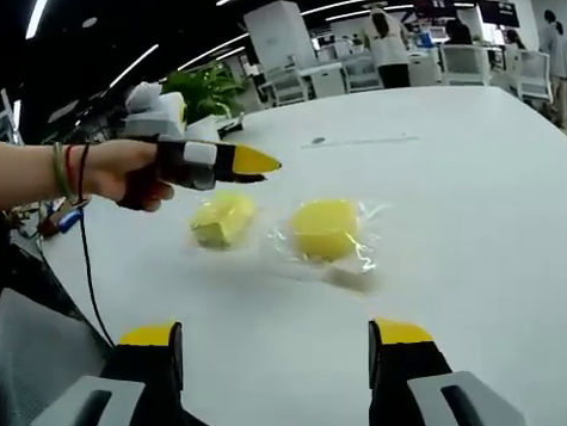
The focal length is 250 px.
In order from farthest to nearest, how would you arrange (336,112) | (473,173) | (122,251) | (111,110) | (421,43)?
(111,110) > (421,43) > (336,112) > (122,251) > (473,173)

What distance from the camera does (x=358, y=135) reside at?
0.572 metres

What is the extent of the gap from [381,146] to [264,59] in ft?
18.514

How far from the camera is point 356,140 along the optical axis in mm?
553

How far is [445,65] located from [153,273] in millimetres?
2692

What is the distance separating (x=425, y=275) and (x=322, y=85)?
10.464 ft

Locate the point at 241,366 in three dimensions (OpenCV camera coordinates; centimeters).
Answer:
(-3.8, 14.4, 20.2)

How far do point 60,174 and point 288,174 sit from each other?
15.93 inches

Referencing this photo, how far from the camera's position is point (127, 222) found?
0.604 m

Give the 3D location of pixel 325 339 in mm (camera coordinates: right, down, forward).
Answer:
(38, 114, 205)

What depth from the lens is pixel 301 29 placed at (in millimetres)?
4726

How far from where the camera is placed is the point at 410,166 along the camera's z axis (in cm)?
39.1

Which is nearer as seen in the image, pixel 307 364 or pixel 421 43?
pixel 307 364

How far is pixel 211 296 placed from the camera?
291mm

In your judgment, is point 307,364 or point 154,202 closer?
point 307,364

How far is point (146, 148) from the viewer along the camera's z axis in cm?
23.9

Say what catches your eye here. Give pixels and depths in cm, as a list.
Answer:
- round block (325, 228): 27.6 cm

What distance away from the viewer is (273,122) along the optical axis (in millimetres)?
946
